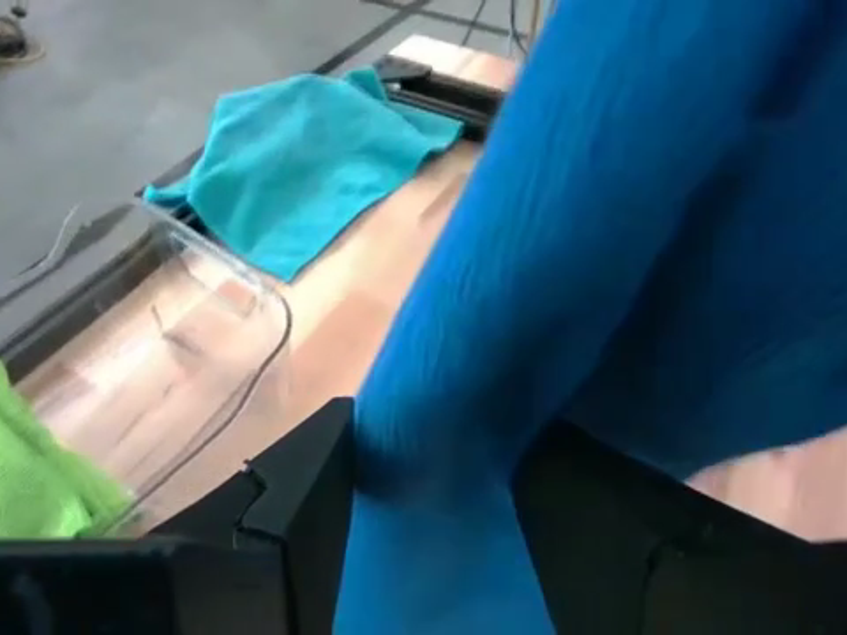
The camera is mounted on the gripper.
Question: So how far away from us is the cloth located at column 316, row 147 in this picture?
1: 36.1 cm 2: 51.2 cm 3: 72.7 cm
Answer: 2: 51.2 cm

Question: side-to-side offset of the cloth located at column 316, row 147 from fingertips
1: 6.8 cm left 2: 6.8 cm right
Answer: 1: 6.8 cm left

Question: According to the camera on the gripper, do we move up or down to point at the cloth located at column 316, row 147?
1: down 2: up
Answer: 2: up

